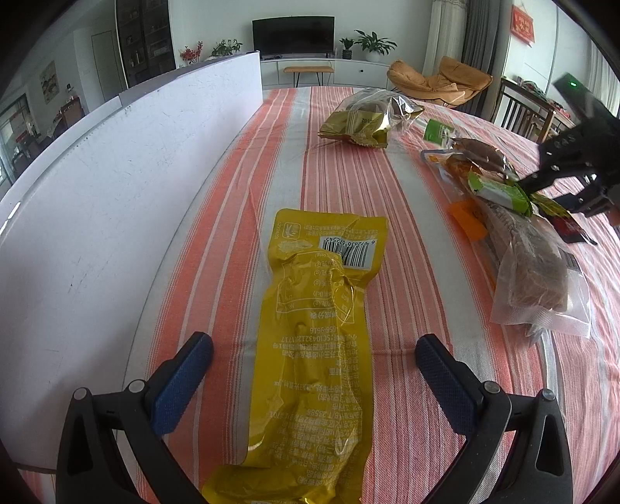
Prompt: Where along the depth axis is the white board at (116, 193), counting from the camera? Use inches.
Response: 3.5 inches

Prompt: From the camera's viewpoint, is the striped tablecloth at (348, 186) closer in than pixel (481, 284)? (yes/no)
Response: no

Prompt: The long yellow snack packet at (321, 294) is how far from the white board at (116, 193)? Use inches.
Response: 4.7 inches

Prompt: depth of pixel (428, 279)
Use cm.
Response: 13.6 centimeters

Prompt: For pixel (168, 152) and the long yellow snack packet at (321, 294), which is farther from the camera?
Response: pixel (168, 152)

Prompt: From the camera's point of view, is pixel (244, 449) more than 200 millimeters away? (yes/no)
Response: no

